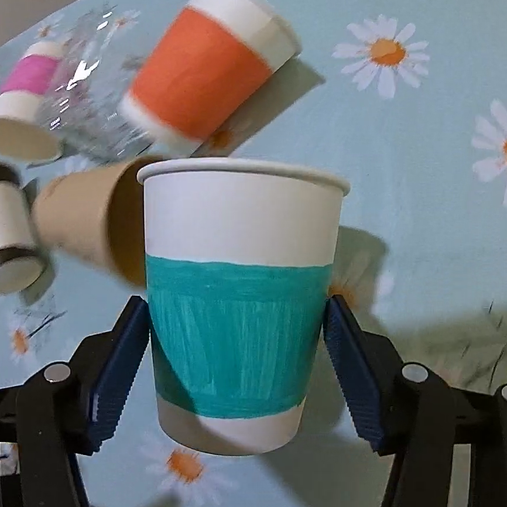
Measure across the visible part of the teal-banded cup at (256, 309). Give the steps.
Actual size ≈ 5.4 cm
Edge pixels: (147, 297), (321, 316)
Size in pixels = sqrt((321 - 147)^2 + (316 - 297)^2) = 175 px
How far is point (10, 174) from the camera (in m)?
0.257
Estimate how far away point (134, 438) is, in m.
0.196
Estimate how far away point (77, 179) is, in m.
0.185
